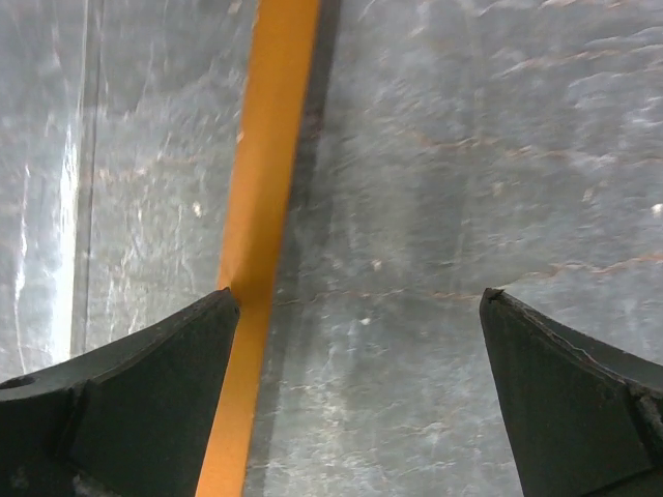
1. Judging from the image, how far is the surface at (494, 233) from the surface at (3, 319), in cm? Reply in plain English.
The surface at (3, 319) lies at a distance from the surface at (494, 233) of about 19.5cm.
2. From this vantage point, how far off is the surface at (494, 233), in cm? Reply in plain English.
The distance between the lens and the surface at (494, 233) is 18.0cm.
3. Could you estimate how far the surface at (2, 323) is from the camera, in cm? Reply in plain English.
The surface at (2, 323) has a depth from the camera of 17.8cm.
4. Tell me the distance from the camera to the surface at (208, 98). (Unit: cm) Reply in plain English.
From the lens, the surface at (208, 98) is about 16.9cm away.
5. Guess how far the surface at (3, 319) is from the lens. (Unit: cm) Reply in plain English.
Looking through the camera, the surface at (3, 319) is about 17.8cm away.
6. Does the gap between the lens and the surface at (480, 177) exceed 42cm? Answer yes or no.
no
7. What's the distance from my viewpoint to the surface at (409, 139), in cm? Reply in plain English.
The surface at (409, 139) appears at a camera distance of 17.3cm.
